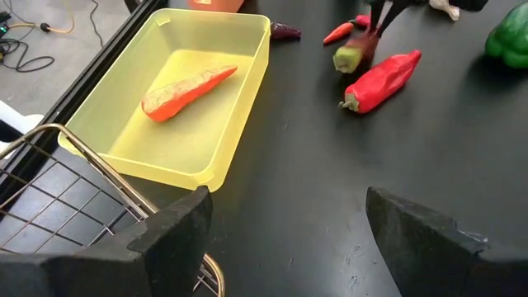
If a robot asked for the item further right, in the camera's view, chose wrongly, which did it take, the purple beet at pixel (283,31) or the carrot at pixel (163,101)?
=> The carrot.
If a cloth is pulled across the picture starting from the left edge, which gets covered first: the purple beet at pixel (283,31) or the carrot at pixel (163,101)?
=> The carrot.
